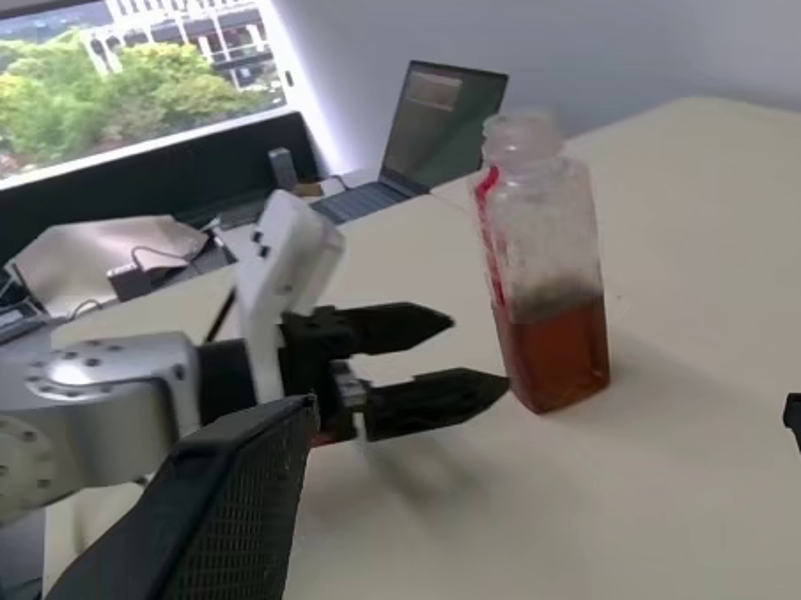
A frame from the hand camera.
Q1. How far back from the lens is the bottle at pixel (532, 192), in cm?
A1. 33 cm

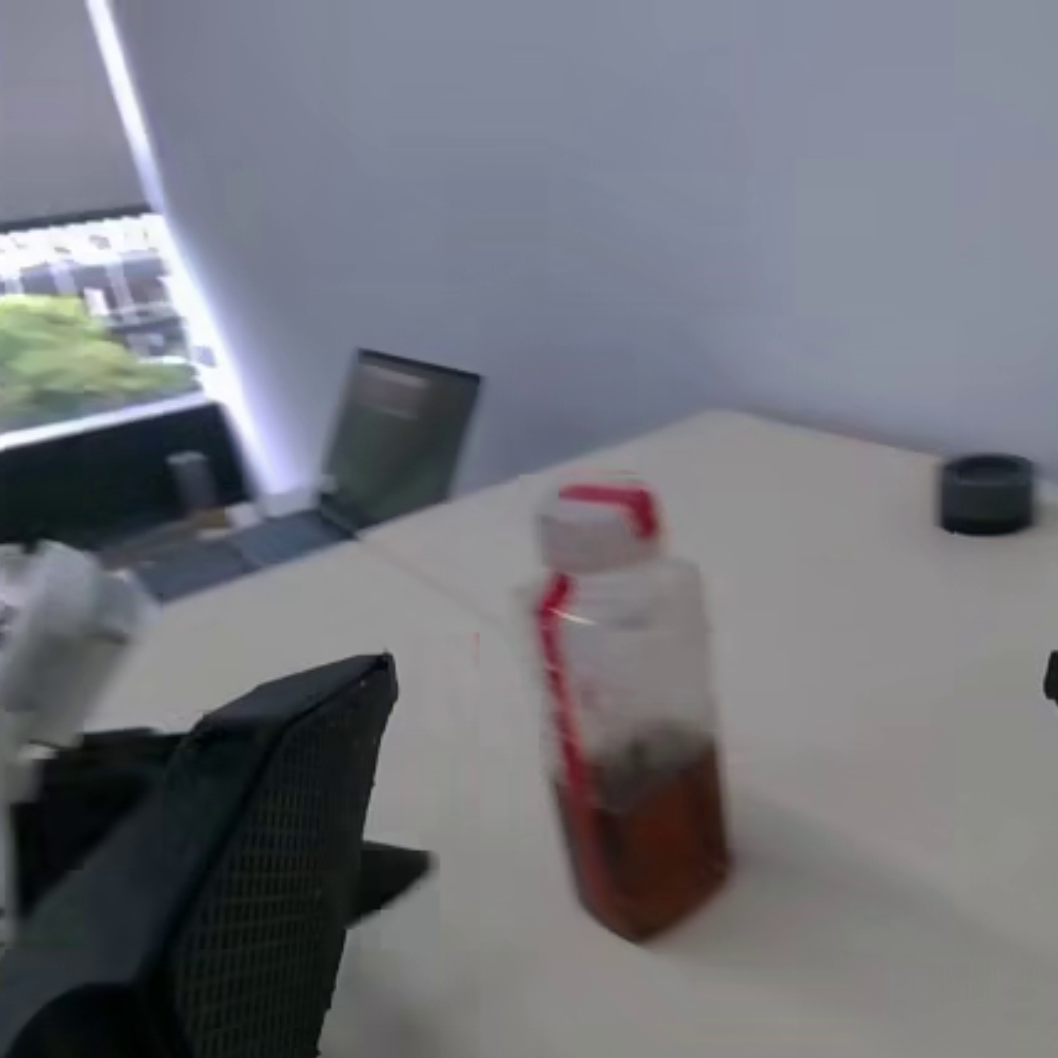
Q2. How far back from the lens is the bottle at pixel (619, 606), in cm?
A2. 30 cm

